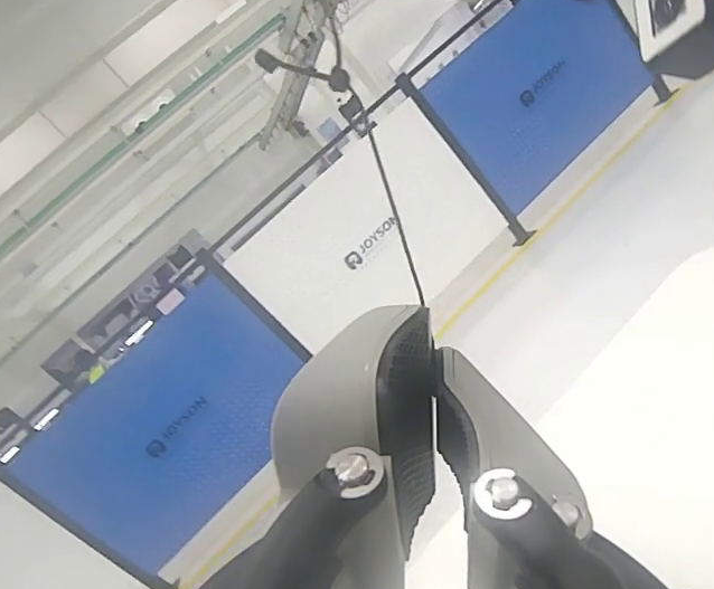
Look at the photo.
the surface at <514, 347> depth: 2.32 meters
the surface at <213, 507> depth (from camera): 3.07 meters
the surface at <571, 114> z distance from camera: 3.33 meters
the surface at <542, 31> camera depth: 3.26 meters
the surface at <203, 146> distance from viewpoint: 5.42 meters
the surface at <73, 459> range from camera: 2.89 meters
